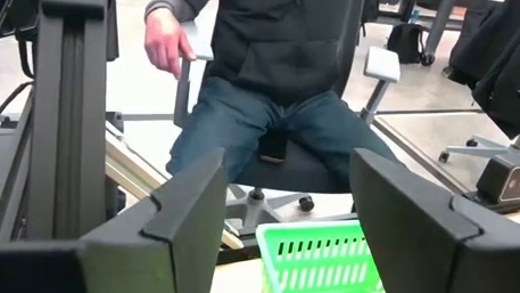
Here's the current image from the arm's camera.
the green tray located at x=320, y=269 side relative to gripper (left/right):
Right.
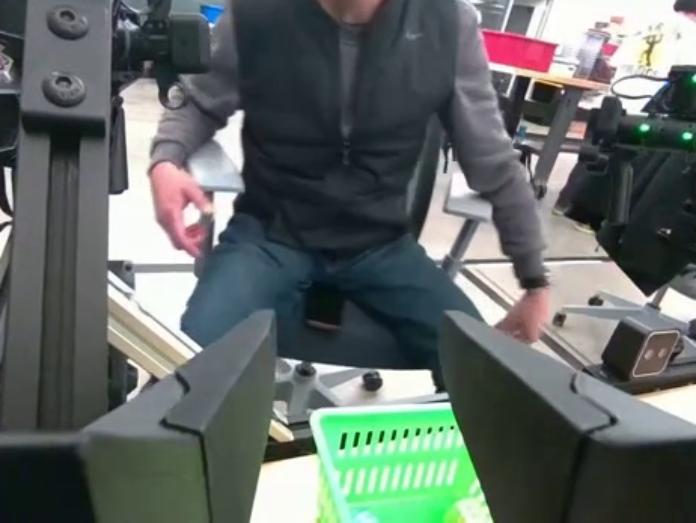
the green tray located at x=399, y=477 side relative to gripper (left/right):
Right.
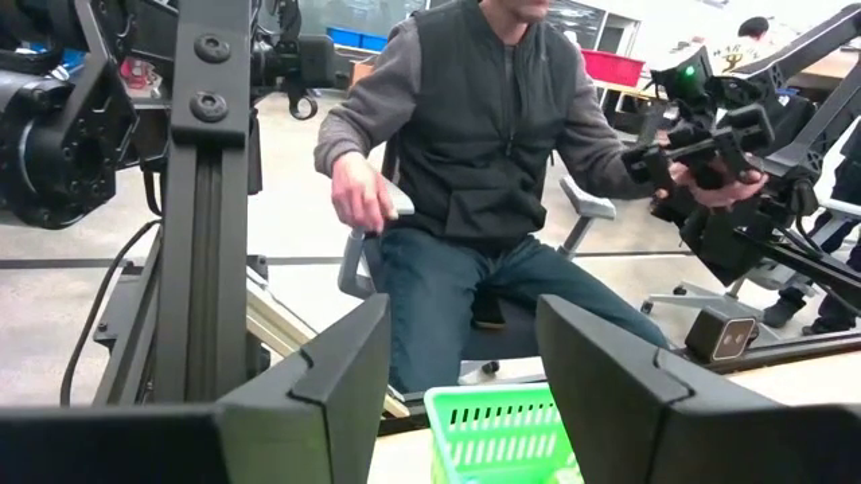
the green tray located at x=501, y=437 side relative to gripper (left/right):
Right.
